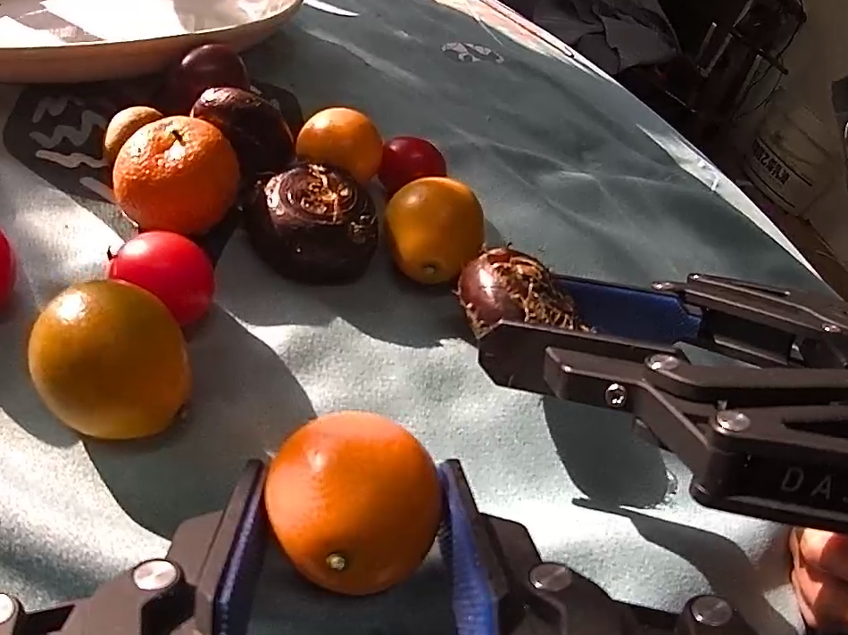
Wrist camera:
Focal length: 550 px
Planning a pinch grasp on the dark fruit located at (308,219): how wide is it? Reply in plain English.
46 mm, roughly.
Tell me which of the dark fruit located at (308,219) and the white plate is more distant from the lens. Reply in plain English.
The white plate, it's more distant.
